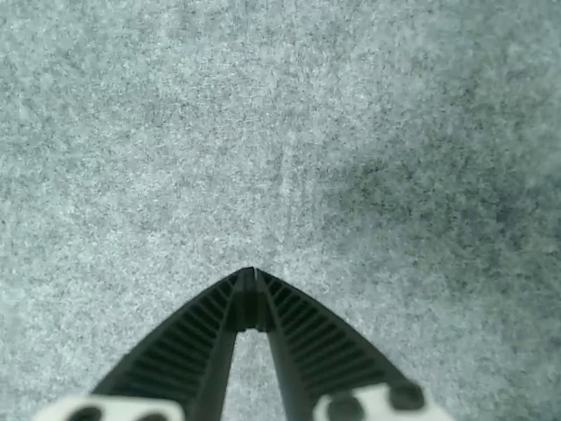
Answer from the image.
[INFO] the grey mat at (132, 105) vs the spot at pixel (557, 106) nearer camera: the spot at pixel (557, 106)
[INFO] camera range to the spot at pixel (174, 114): 192 mm
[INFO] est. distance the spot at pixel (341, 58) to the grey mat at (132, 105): 103 mm
